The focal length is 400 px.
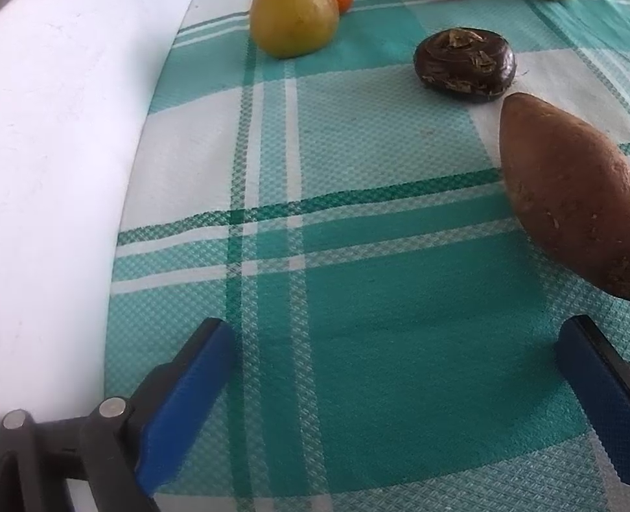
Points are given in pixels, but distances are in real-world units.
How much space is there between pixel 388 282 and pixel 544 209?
0.051 m

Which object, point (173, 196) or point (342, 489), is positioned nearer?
point (342, 489)

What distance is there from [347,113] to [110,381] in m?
0.141

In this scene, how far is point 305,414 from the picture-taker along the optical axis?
0.107 metres

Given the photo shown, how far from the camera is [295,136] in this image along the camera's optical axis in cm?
16.2

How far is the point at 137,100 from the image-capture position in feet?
0.595

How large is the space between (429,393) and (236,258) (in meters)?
0.076

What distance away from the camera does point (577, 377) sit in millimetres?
85

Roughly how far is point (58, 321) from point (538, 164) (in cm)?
15.2

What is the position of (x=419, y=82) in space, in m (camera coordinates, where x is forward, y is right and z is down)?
(0.166, 0.046, -0.079)

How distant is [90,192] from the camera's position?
0.136 meters

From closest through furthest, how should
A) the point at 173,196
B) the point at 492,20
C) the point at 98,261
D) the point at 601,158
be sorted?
the point at 601,158, the point at 98,261, the point at 173,196, the point at 492,20

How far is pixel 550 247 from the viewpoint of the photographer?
0.098 m

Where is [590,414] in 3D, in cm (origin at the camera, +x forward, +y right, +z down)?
(7.6, 6.5, 4.2)

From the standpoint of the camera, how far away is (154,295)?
0.445 ft

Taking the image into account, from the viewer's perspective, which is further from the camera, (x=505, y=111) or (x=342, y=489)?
(x=505, y=111)

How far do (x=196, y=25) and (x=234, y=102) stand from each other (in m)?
0.116

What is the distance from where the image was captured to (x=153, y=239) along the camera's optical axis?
0.148m

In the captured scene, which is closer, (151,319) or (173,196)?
(151,319)

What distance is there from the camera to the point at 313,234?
136 mm

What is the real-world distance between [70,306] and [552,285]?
154 mm

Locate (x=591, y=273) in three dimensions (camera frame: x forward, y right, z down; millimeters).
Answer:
(88, 72, 7)

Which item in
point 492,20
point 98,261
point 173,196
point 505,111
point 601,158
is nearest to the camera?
point 601,158
